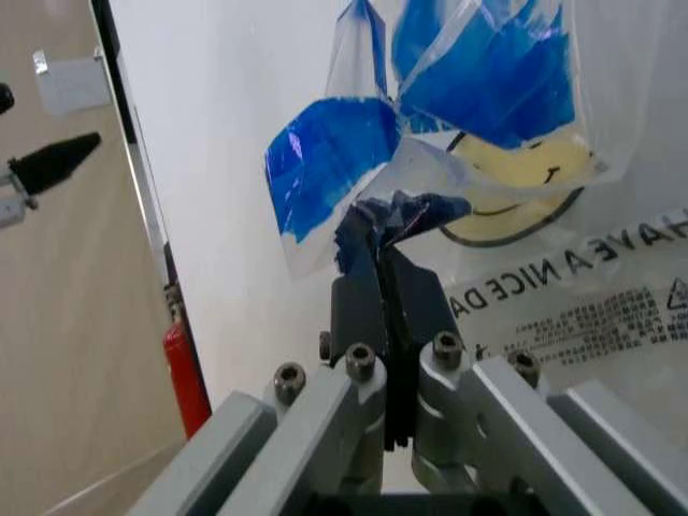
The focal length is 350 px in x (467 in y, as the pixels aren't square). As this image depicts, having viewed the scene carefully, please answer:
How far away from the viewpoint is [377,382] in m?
0.086

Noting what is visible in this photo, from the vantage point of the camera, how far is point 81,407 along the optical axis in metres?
1.712

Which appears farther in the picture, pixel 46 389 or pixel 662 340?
pixel 46 389

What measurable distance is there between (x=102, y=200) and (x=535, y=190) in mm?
2116

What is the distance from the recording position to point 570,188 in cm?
26.8

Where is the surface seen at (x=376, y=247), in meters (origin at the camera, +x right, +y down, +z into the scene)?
(0.014, -0.003, 0.133)

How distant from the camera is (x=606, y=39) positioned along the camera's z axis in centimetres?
23.8

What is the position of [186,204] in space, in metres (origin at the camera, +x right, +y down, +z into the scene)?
(-0.335, -0.088, 0.764)

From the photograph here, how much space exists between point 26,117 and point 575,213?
2239 millimetres

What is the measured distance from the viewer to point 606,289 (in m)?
0.262

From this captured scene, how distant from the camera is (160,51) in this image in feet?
2.363

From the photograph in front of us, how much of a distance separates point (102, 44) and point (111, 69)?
0.095 m

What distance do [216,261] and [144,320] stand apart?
1.439 metres

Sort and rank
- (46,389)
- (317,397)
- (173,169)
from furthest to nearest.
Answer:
(46,389), (173,169), (317,397)

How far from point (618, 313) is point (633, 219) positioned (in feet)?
0.175

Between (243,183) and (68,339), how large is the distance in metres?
1.675

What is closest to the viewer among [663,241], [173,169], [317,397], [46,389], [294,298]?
[317,397]

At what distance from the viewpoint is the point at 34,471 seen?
161.4 centimetres

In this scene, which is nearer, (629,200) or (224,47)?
(629,200)

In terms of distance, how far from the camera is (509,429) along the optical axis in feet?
0.224

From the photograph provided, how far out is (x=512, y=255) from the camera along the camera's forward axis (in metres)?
0.305

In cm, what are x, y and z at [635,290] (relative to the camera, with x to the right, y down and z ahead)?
(21.3, 1.8, 25.0)

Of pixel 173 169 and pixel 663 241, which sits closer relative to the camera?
pixel 663 241
